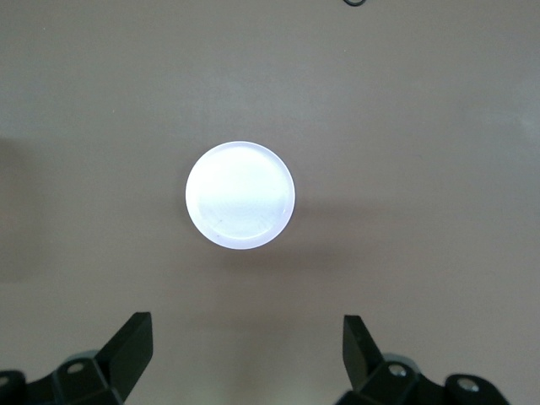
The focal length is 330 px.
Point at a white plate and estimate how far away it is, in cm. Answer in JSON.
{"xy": [240, 194], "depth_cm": 56.6}
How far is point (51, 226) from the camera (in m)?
0.57
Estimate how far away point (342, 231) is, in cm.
58.5
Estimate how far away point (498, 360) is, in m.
0.63
